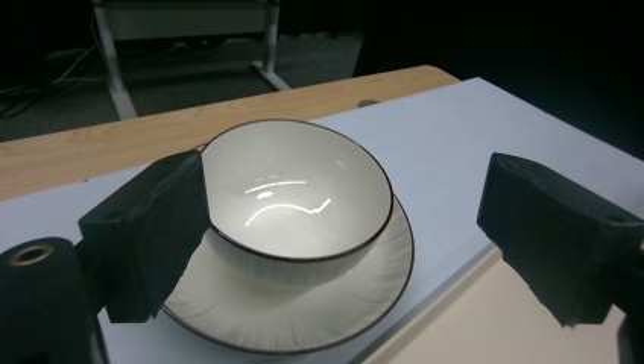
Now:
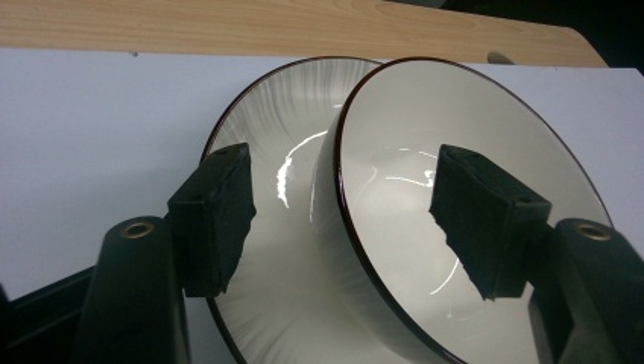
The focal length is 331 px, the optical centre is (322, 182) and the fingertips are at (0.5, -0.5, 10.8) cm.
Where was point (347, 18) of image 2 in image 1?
[239, 114]
